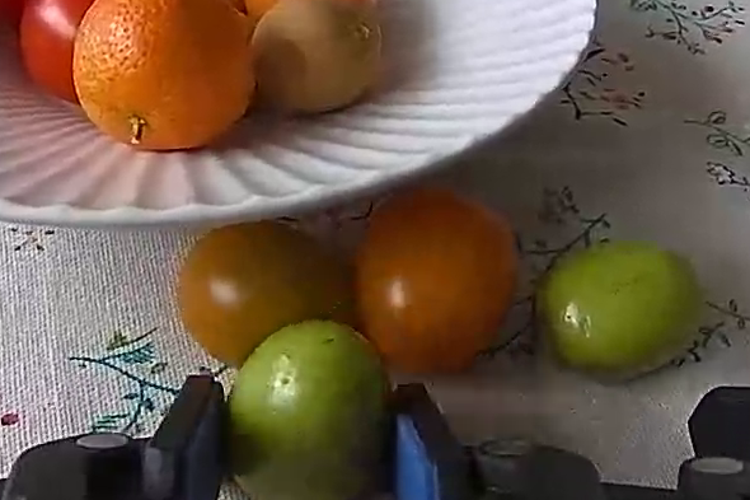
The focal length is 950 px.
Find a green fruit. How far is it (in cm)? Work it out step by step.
Position in the image: (306, 414)
Edge pixels: (229, 417), (387, 417)
Size in the image = 387 − 229 = 158 px
True size ≈ 2.4 cm
Depth = focal length × true size / size in the image = 950 × 2.4 / 158 = 14.4 cm
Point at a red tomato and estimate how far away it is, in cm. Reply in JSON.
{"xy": [52, 12], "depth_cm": 19.9}
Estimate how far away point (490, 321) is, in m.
0.167
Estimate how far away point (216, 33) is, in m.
0.174
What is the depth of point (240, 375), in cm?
14.4
